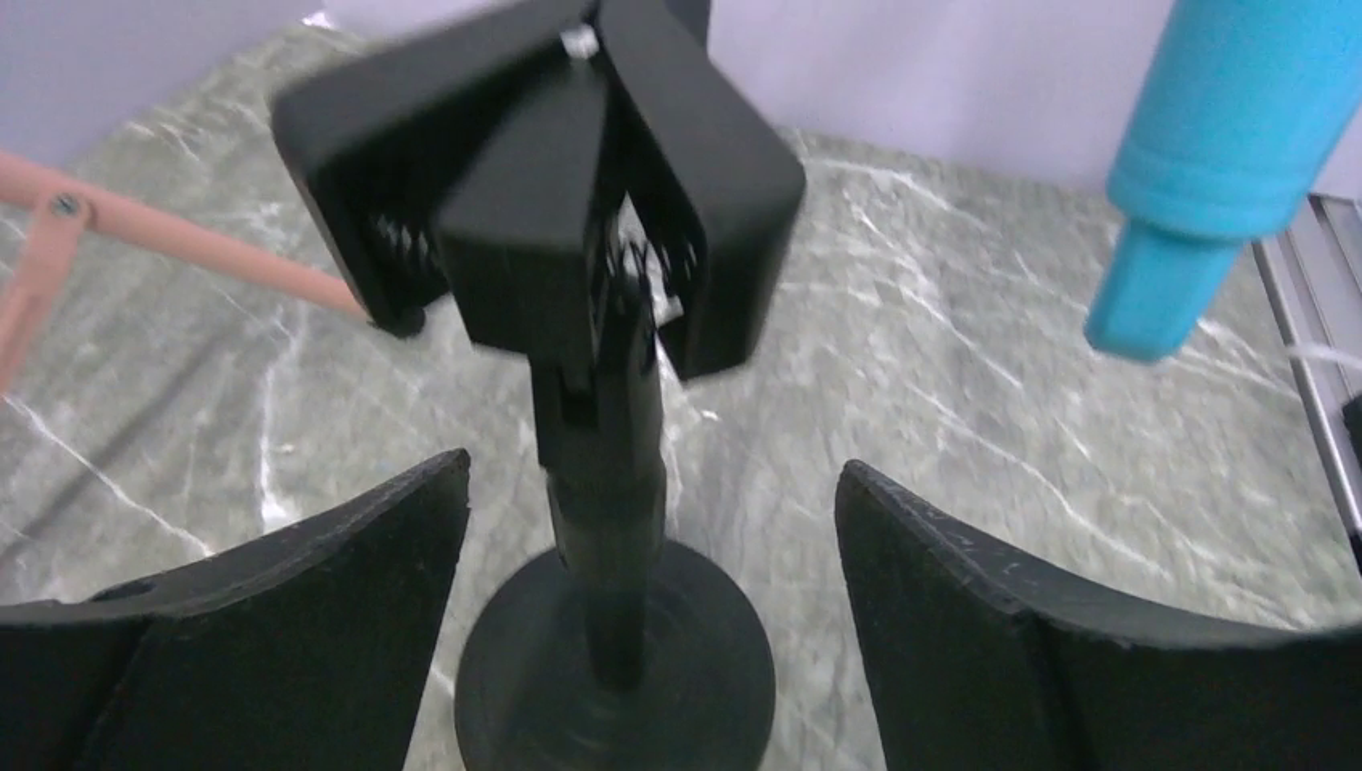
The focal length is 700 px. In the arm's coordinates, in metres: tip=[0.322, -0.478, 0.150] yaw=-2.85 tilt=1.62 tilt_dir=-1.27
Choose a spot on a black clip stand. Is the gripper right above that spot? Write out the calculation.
Black clip stand: at (469, 143)
Spot straight below the gripper: (649, 664)
Gap right in the picture ≈ -0.018 m
Gap up in the picture ≈ -0.021 m, ignoring height (the point only appears above the landing spot because of the viewpoint)
Picture right, in the arm's axes = (cos(yaw), sin(yaw)) = (cos(-2.85), sin(-2.85)) = (-0.958, -0.287)
Picture up, in the arm's axes = (-sin(yaw), cos(yaw)) = (0.287, -0.958)
Move = gap right × picture right + gap up × picture up = -0.018 × (-0.958, -0.287) + (-0.021) × (0.287, -0.958) = (0.011, 0.025) m
New position = tip + move = (0.322, -0.478) + (0.011, 0.025) = (0.333, -0.453) m
Distance to move = √(0.011² + 0.025²) = 0.027 m
Lined up (within 0.02 m)? 0.027 ≥ 0.02, so no
